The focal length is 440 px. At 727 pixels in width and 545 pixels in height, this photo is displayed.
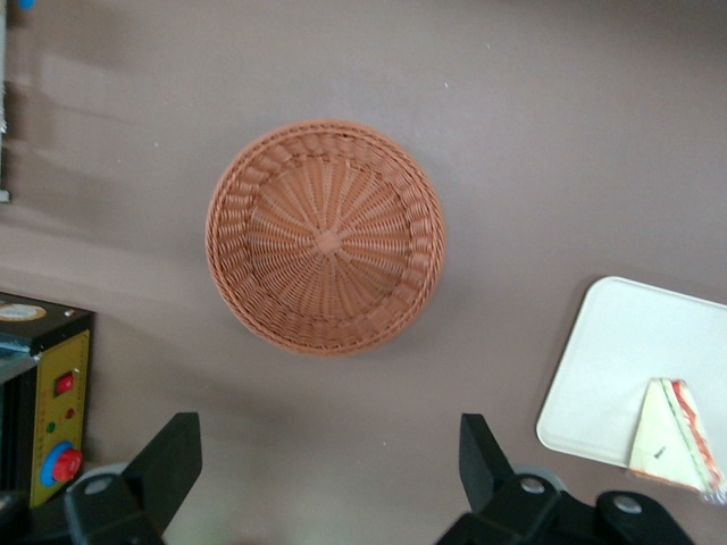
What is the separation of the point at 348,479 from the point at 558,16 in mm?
692

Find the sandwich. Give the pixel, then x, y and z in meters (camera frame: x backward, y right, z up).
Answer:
(677,437), at (-0.573, 0.407, -0.208)

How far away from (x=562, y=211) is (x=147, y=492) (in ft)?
1.903

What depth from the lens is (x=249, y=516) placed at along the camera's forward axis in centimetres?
68.8

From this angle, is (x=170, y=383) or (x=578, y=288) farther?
(x=170, y=383)

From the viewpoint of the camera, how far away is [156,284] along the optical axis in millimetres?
616

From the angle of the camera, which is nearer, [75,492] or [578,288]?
[75,492]

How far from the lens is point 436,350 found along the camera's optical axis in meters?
0.623

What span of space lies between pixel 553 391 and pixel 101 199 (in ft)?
2.244

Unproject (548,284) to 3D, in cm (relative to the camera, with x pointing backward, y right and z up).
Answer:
(-59.9, 24.7, -0.8)

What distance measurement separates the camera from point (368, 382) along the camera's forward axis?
2.086ft

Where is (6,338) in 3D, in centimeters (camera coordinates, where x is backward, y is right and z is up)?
(-50.4, -41.4, -6.9)

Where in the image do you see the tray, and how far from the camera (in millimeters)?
[615,363], 618 millimeters

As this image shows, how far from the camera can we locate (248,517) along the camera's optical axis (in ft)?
2.261

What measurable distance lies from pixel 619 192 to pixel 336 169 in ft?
1.212

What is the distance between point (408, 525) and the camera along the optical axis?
0.683 m

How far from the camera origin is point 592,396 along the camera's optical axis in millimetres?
629

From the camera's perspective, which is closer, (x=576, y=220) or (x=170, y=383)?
(x=576, y=220)

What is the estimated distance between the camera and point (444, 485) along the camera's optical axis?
0.667m
